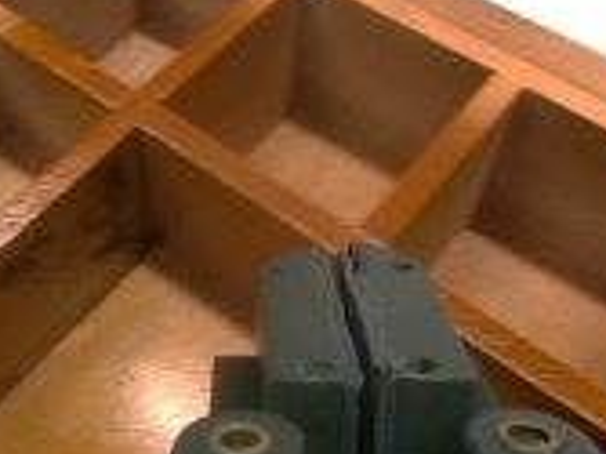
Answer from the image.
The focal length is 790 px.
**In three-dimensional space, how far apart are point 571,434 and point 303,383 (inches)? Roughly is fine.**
~1 in.

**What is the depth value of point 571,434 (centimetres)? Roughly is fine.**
~7 cm.

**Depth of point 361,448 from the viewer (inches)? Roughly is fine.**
~3 in.

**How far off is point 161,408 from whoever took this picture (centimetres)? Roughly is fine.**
~19 cm.

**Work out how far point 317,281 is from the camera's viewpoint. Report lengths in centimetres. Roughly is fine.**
~10 cm.

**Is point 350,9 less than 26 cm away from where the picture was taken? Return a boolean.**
True

